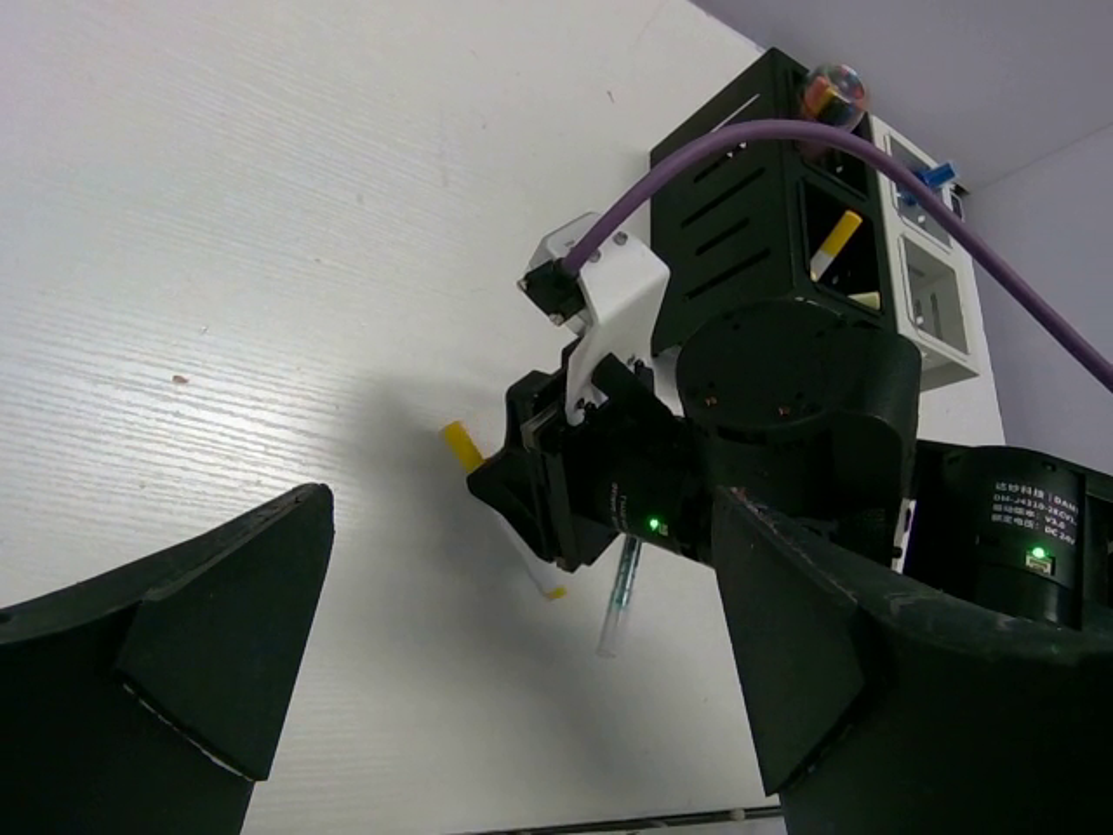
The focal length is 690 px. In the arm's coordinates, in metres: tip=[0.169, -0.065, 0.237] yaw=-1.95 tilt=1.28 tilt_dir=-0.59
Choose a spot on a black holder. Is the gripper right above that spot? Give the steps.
Black holder: pixel (739, 225)
Where the gripper would land: (267, 585)
Error right in the image ≈ 0.249 m
Error up in the image ≈ 0.242 m
Image right, in the arm's axes = (cos(yaw), sin(yaw)) = (cos(-1.95), sin(-1.95)) = (-0.370, -0.929)
Image up, in the arm's axes = (-sin(yaw), cos(yaw)) = (0.929, -0.370)
Move = error right × image right + error up × image up = 0.249 × (-0.370, -0.929) + 0.242 × (0.929, -0.370) = (0.133, -0.321) m
Goal = tip + move = (0.169, -0.065) + (0.133, -0.321) = (0.302, -0.386) m
Length of the move = √(0.133² + (-0.321)²) = 0.347 m
Lined up (within 0.02 m)? 0.347 ≥ 0.02, so no
